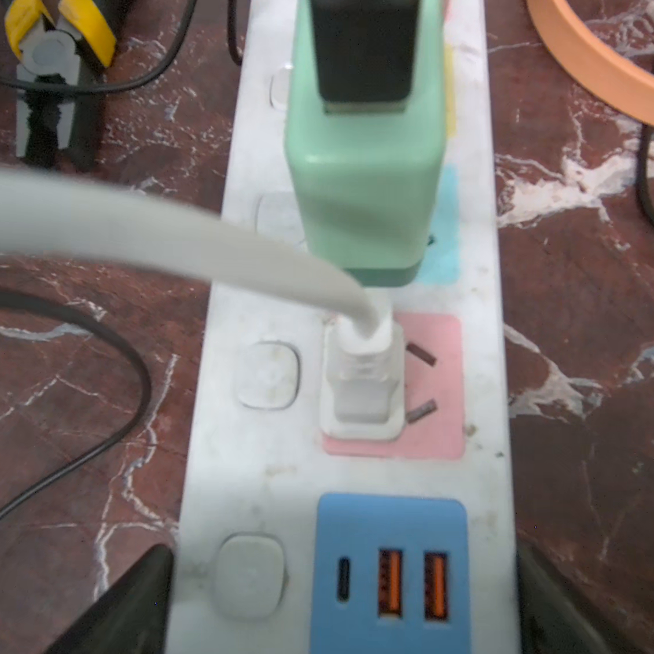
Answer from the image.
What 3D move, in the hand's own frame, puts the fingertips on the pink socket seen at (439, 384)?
right by 2.3 cm / up by 3.8 cm / forward by 1.7 cm

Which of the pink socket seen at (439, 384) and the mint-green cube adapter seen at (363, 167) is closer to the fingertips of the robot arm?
the pink socket

